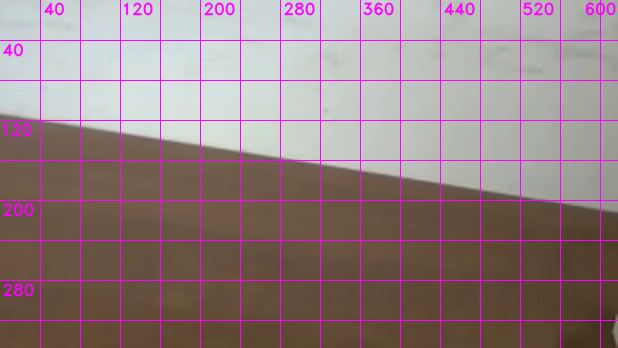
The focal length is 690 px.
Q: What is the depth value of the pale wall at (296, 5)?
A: 23.5 in
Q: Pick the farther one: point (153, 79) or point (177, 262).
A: Point (153, 79)
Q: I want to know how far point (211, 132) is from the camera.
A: 25.8 in
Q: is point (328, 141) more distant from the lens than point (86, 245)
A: Yes
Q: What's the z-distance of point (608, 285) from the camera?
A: 19.3 in
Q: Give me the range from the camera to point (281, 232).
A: 20.6 in
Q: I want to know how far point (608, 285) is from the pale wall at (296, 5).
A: 13.2 in
